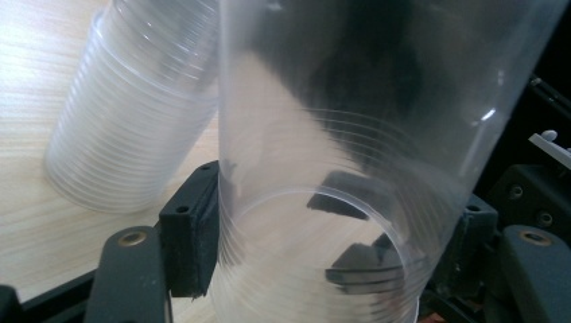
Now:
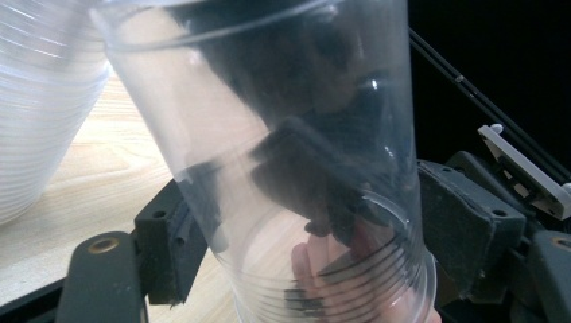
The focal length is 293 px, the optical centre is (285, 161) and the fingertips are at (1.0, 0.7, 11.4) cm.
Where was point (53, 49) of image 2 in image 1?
[196, 73]
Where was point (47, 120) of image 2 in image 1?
[181, 129]
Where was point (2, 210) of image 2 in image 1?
[132, 200]
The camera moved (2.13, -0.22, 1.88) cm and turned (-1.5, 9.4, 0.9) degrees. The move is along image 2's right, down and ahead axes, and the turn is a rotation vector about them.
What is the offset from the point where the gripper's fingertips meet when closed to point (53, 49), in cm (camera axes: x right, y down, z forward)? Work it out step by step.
Match in image 1: (196, 73)
Lens distortion: small
With the camera's turn undone = (196, 73) rotated by (1.5, -9.4, -0.9) degrees = (138, 60)
Disparity in x = 138 − 53 = 85 px
Pixels from centre = 138 − 285 = -147 px
Depth = (focal length × move right − pixels from centre × move ahead) ÷ disparity = (293 × 2.13 − (-147) × 1.88) ÷ 85 = (624.09 − (-276.36)) ÷ 85 = 900.45 ÷ 85 = 10.6 cm
Right of the camera = (x − centre x) × depth ÷ focal length = (53 − 285) × 10.6 ÷ 293 = -8.4 cm
Down from the camera = (y − centre y) × depth ÷ focal length = (49 − 161) × 10.6 ÷ 293 = -4.1 cm
From the fingertips = (right, down, depth) − fingertips = (-8.4, -4.1, 10.6) − (1.0, 0.7, 11.4) = (-9.4, -4.8, -0.8) cm
Between the fingers? no
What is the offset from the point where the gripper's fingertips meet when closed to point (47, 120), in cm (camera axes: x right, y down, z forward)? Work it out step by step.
Match in image 1: (181, 129)
Lens distortion: small
With the camera's turn undone = (181, 129) rotated by (1.5, -9.4, -0.9) degrees = (122, 121)
Disparity in x = 122 − 47 = 75 px
Pixels from centre = 122 − 285 = -163 px
Depth = (focal length × move right − pixels from centre × move ahead) ÷ disparity = (293 × 2.13 − (-163) × 1.88) ÷ 75 = (624.09 − (-306.44)) ÷ 75 = 930.53 ÷ 75 = 12.4 cm
Right of the camera = (x − centre x) × depth ÷ focal length = (47 − 285) × 12.4 ÷ 293 = -10.1 cm
Down from the camera = (y − centre y) × depth ÷ focal length = (120 − 161) × 12.4 ÷ 293 = -1.7 cm
From the fingertips = (right, down, depth) − fingertips = (-10.1, -1.7, 12.4) − (1.0, 0.7, 11.4) = (-11.1, -2.4, 1.0) cm
Between the fingers? no
